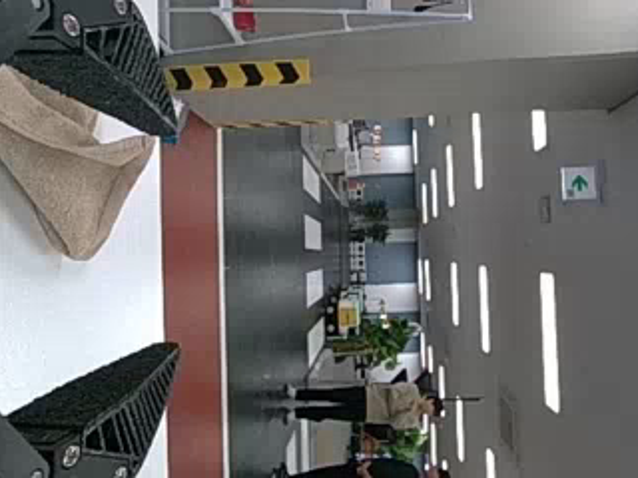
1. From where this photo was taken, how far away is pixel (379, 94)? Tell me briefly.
Pixel (379, 94) appears at a camera distance of 8.2 ft.
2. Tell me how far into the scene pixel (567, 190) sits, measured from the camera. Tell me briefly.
The range from the camera to pixel (567, 190) is 9.4 ft.
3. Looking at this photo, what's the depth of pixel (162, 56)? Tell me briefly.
The image puts pixel (162, 56) at a depth of 7.5 ft.
